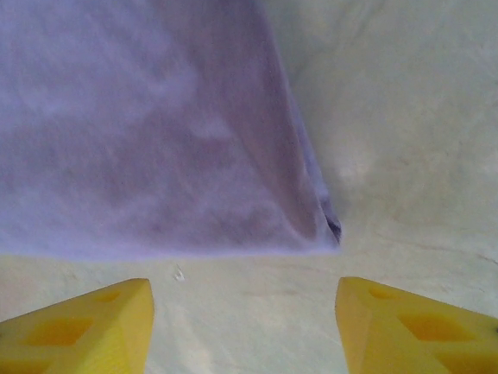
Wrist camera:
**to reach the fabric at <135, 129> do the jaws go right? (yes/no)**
no

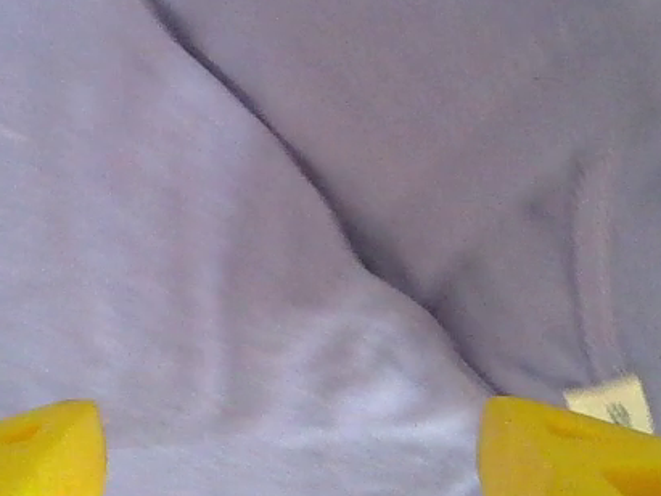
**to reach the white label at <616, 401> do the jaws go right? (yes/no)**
yes

